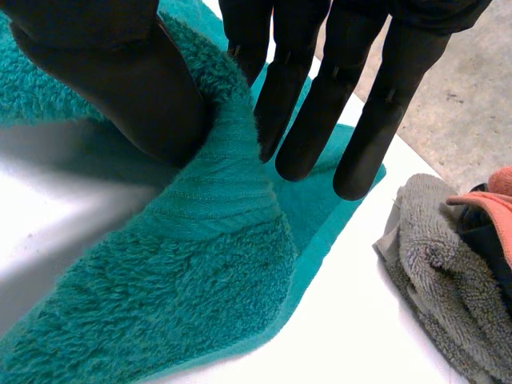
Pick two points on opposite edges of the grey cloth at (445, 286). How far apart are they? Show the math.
Actual size ≈ 6.2 cm
Endpoints: (409, 304), (487, 267)
Size in the image = √((487 − 409)² + (304 − 267)²) = 86 px
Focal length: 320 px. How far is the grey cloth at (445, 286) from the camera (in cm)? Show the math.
Distance = focal length × actual size ÷ size in the image = 320 × 6.2 ÷ 86 = 23.1 cm
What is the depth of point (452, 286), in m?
0.213
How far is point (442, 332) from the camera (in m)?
0.222
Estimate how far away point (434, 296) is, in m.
0.214
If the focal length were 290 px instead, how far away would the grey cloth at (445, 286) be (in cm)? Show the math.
Distance = focal length × actual size ÷ size in the image = 290 × 6.2 ÷ 86 = 20.9 cm
